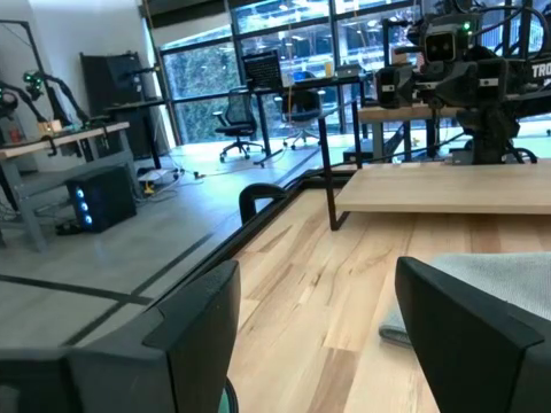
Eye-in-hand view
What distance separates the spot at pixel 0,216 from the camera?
3.3 m.
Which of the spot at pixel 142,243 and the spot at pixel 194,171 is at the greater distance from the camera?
The spot at pixel 194,171.
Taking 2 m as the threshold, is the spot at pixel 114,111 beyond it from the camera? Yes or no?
Yes.
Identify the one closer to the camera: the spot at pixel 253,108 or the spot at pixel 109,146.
The spot at pixel 109,146.
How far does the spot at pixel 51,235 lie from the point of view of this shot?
3.4 m.
